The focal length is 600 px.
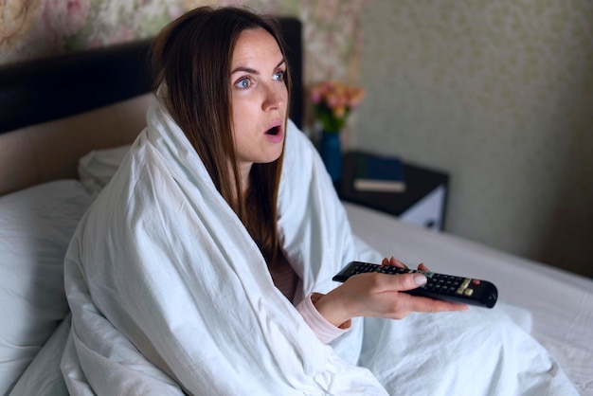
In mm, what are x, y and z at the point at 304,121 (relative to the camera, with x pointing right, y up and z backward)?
(29, 278, -2172)

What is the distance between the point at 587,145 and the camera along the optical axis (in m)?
1.86

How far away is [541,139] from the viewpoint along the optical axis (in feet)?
6.37

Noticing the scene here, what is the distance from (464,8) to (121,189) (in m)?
1.47

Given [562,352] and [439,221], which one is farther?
[439,221]

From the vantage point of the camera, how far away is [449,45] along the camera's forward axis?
6.72 feet

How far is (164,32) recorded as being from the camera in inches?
39.0

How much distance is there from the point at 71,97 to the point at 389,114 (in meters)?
1.33

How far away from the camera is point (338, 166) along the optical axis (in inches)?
82.3

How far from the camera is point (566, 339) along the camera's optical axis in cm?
122

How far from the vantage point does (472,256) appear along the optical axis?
4.94 feet

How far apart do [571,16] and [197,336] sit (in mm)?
1518

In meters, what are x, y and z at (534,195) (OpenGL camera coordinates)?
(0.81, 0.01, -2.02)

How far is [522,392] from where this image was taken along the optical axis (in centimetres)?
101

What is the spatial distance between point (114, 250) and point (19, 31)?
61 cm

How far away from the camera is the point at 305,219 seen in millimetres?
1217

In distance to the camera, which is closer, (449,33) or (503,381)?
(503,381)

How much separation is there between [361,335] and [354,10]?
1.45 meters

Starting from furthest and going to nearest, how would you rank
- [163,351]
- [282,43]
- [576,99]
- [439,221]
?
[439,221] > [576,99] > [282,43] > [163,351]

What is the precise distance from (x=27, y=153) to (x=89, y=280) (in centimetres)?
40

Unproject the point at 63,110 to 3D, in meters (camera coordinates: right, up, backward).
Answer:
(-0.49, 0.19, -1.27)

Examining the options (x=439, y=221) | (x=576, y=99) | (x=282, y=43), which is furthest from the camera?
(x=439, y=221)

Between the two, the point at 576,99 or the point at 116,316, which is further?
the point at 576,99
